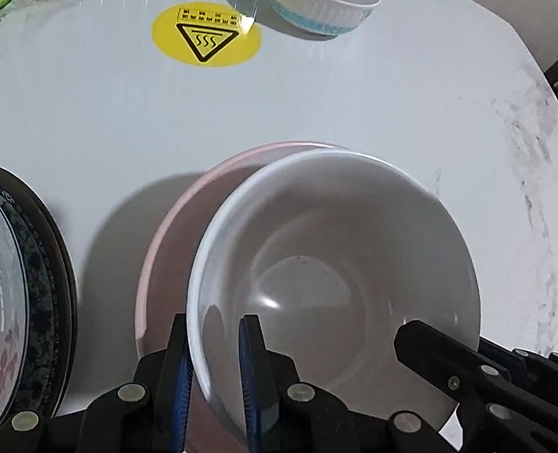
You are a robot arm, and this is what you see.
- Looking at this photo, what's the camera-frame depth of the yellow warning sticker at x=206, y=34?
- 0.275 metres
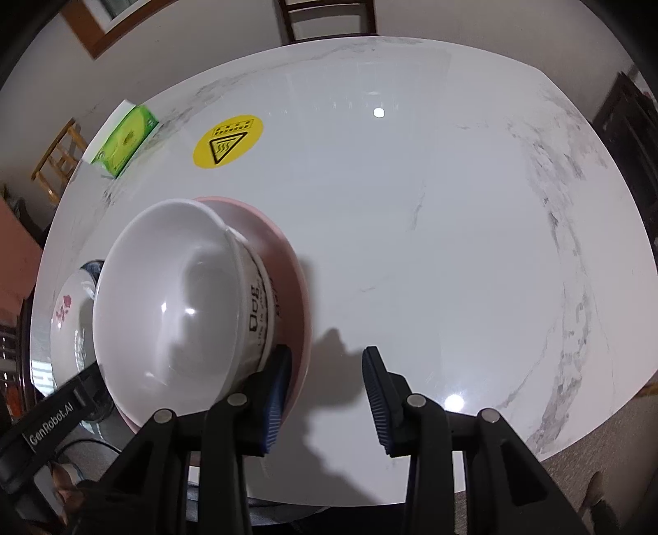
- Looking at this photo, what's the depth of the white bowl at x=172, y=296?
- 0.140 metres
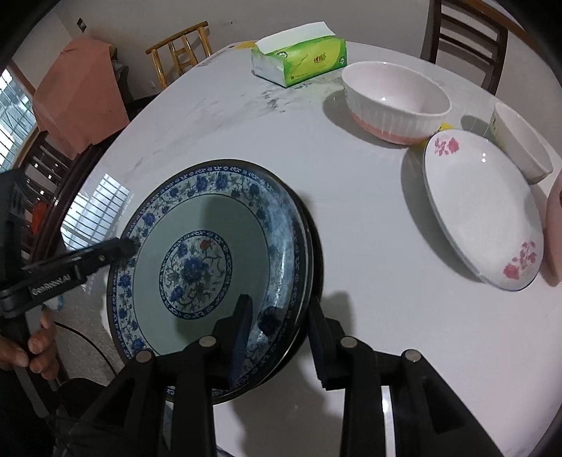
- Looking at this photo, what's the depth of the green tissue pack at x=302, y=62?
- 0.224 metres
